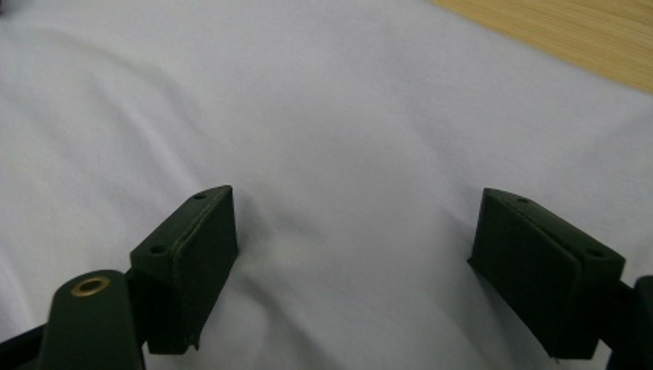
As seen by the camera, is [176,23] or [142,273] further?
[176,23]

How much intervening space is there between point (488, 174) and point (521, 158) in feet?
0.048

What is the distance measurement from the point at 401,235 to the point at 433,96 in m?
0.060

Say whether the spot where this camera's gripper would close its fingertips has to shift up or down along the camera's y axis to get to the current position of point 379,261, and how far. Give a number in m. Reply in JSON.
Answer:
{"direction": "down", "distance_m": 0.018}

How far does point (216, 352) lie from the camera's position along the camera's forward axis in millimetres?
99

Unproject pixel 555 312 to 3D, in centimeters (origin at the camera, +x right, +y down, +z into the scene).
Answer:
(4.6, 2.5, 6.6)

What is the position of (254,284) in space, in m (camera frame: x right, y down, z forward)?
(-0.024, 0.033, 0.111)

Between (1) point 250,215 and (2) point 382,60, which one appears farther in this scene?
(2) point 382,60

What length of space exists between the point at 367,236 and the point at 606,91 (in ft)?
0.384

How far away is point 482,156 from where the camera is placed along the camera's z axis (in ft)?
0.404

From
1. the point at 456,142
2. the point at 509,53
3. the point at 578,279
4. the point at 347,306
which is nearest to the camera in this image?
the point at 578,279

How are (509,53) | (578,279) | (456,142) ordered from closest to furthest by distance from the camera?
(578,279)
(456,142)
(509,53)

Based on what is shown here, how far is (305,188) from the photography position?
12.2cm

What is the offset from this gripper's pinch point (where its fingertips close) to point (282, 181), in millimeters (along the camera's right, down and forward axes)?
(-25, -8, 12)

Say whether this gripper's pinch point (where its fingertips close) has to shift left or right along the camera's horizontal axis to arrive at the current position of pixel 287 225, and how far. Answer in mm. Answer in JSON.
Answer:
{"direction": "left", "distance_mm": 22}

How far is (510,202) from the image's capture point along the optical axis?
82 mm

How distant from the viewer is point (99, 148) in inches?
5.18

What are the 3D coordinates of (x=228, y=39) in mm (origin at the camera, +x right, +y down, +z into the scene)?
(-44, -66, 151)

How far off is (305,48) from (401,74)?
1.71 inches

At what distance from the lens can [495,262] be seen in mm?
84

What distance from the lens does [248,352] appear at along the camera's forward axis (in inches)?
4.10

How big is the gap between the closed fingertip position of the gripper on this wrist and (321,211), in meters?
0.012

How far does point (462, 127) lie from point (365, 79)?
43mm

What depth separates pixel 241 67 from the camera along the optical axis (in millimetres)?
144

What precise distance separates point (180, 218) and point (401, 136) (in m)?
0.084

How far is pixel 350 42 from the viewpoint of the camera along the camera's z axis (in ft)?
0.489

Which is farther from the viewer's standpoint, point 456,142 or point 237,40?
point 237,40
